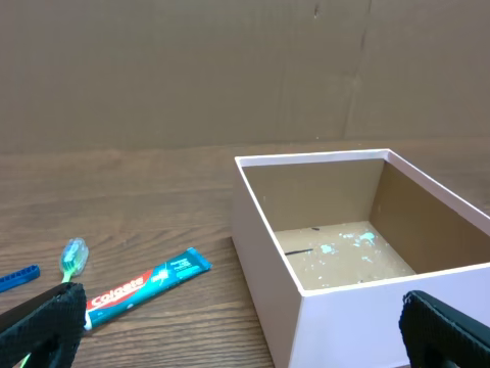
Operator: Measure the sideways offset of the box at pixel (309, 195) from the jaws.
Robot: right: 8.0 centimetres
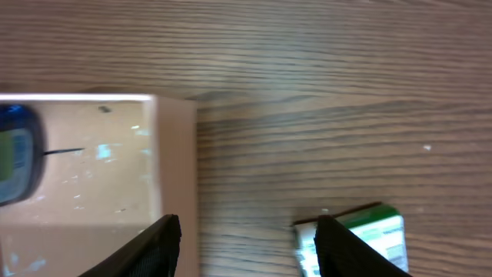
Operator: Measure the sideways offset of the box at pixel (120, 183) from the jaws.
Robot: left: 11.4 centimetres
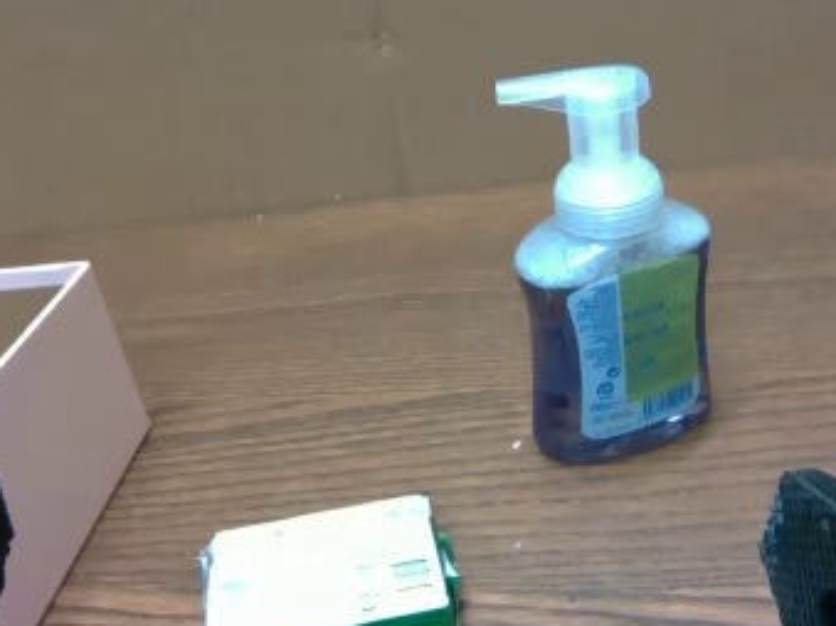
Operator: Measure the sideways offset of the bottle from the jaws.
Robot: right: 9.2 centimetres
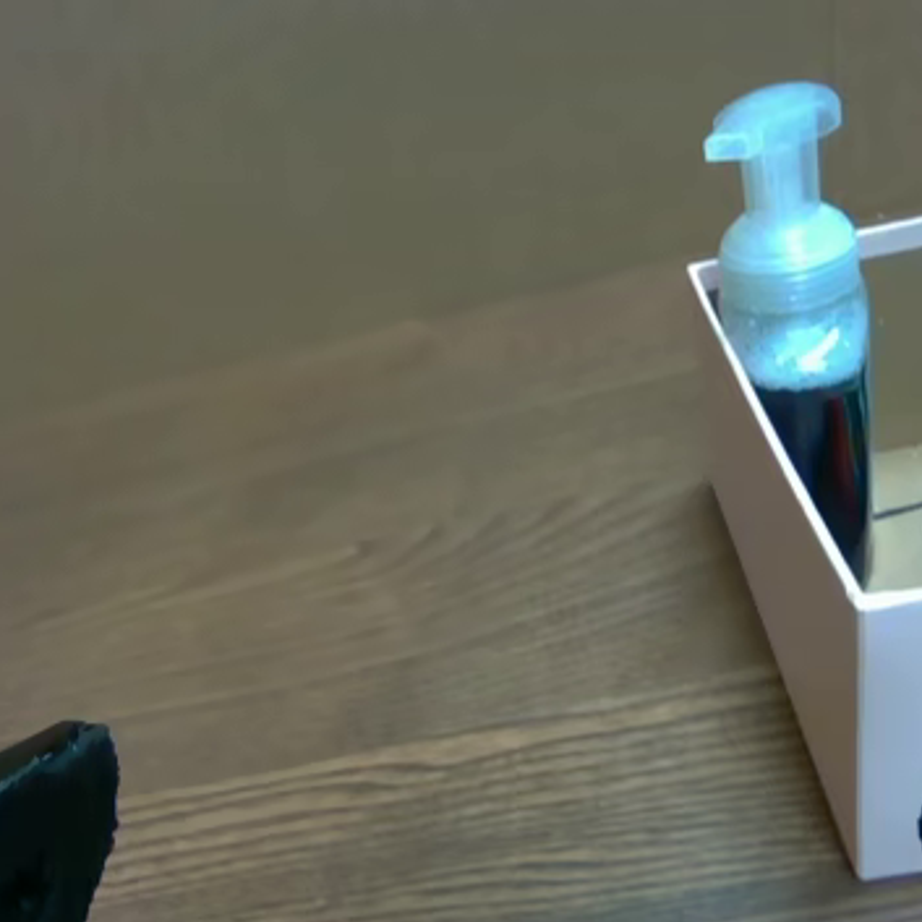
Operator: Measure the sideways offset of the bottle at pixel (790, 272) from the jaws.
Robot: right: 8.2 centimetres
